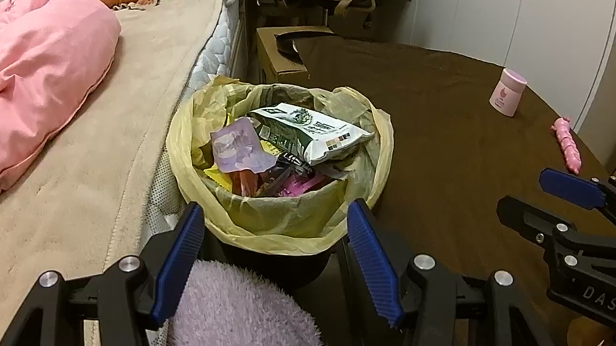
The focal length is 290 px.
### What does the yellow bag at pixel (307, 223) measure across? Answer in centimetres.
20.4 centimetres.

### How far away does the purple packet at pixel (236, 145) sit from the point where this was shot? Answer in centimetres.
32.1 centimetres.

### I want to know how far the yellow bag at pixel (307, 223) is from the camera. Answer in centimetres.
25.6 centimetres.

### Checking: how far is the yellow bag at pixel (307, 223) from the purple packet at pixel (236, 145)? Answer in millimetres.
120 millimetres.

